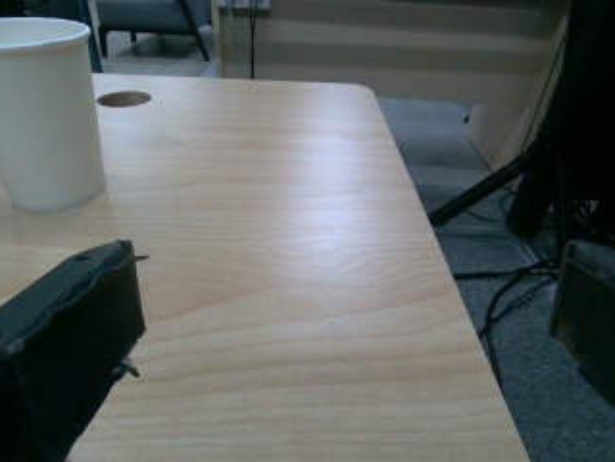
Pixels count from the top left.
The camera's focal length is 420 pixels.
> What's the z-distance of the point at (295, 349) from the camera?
Around 16.9 cm.
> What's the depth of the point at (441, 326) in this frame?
Around 18.3 cm.
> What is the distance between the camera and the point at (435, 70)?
Around 148.8 cm.
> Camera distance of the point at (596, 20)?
Around 100.2 cm.
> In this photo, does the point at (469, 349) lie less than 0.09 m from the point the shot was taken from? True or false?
False.
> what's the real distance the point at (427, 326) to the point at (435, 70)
Around 150.1 cm.
